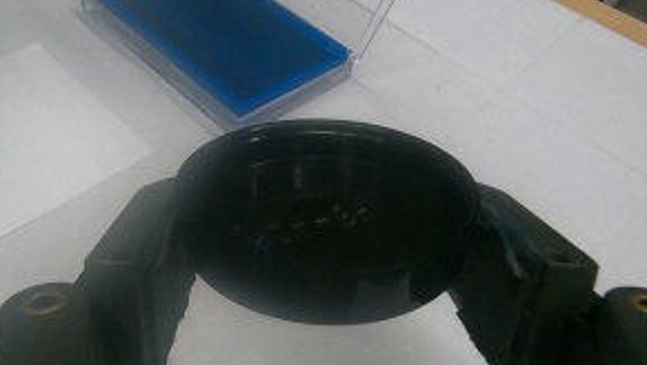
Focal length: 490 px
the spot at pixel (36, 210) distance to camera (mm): 181
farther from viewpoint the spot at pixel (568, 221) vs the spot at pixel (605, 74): spot at pixel (605, 74)
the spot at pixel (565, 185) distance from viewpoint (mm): 261
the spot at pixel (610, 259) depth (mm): 233
